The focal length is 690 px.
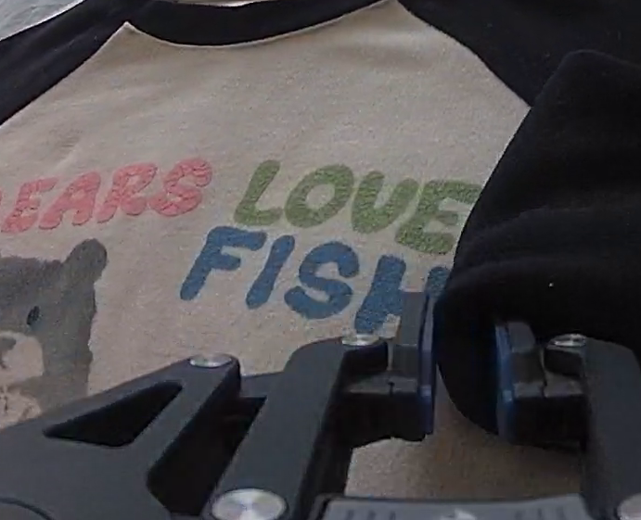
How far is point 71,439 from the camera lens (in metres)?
0.081

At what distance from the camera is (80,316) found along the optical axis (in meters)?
0.206

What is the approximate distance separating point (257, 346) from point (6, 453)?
0.371 feet

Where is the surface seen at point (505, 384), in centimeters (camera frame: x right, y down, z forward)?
(2.6, 1.9, 9.9)

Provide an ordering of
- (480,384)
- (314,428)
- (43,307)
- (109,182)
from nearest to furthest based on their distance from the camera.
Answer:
(314,428), (480,384), (43,307), (109,182)

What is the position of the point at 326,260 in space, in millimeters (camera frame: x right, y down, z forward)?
(1, 0, 192)

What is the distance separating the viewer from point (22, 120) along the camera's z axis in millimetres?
283

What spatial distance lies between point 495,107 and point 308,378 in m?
0.148

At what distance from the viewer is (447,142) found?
207 millimetres

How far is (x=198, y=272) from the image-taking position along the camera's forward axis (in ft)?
0.668

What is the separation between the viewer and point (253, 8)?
270 mm

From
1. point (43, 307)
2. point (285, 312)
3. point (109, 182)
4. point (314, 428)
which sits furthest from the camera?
point (109, 182)

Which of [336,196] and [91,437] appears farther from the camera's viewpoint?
[336,196]

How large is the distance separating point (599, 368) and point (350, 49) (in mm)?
188

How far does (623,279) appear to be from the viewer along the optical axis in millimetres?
115

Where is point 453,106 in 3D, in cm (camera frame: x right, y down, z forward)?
(4.3, -5.0, 21.7)

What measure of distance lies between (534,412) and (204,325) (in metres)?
0.115

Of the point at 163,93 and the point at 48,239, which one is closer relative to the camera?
the point at 48,239

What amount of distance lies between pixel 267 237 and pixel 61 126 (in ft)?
0.406

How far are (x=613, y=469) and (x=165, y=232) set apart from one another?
17.5cm

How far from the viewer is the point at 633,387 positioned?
8.2 centimetres

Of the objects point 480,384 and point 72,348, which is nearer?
point 480,384

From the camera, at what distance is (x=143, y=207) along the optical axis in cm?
22.8
